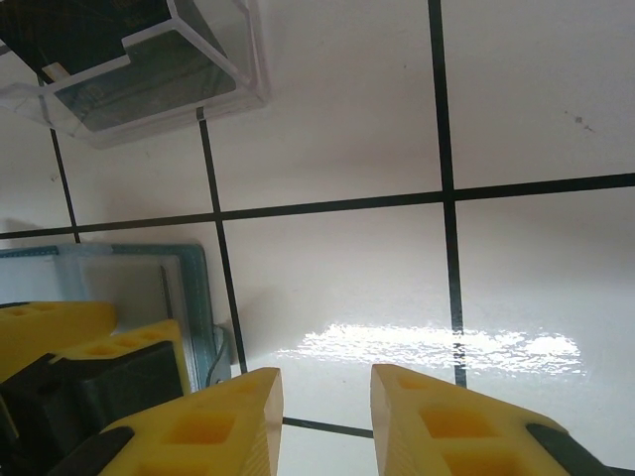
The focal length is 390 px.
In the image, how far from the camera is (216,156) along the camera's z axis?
17.1 centimetres

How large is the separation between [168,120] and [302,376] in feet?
0.43

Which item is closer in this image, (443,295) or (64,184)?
(443,295)

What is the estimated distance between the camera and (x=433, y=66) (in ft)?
0.43

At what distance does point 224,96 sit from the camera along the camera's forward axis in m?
0.16

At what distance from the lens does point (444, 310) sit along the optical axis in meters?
0.15

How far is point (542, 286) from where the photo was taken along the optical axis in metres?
0.13

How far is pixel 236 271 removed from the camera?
0.18 metres

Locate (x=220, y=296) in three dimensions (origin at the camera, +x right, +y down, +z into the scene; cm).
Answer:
(-4.6, 2.6, 18.6)

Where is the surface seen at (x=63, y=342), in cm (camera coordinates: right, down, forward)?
(-11.4, 4.5, 17.4)

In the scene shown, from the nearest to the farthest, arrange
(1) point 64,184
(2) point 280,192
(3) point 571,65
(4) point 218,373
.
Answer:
1. (3) point 571,65
2. (2) point 280,192
3. (4) point 218,373
4. (1) point 64,184

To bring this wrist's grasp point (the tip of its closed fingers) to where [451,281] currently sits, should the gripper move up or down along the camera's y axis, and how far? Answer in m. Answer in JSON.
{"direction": "up", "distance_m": 0.020}

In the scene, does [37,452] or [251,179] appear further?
[251,179]

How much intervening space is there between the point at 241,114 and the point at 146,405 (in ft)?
0.38

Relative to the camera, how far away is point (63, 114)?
0.17 meters

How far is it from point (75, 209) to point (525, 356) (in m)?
0.23

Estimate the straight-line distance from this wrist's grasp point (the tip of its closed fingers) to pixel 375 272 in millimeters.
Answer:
68

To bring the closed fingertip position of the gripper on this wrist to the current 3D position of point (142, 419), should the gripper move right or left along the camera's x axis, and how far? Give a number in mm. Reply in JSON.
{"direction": "left", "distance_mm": 33}

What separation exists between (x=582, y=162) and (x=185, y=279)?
166mm

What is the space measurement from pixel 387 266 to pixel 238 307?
7.5cm

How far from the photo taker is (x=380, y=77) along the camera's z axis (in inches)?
5.43

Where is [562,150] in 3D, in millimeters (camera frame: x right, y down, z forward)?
(76, -29, 121)

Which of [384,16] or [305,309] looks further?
[305,309]

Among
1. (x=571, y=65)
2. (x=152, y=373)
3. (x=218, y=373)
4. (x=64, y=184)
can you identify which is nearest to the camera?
(x=571, y=65)

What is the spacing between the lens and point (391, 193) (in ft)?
0.48

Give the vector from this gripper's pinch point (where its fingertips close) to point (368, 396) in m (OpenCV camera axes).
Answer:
(0.020, 0.031, 0.073)
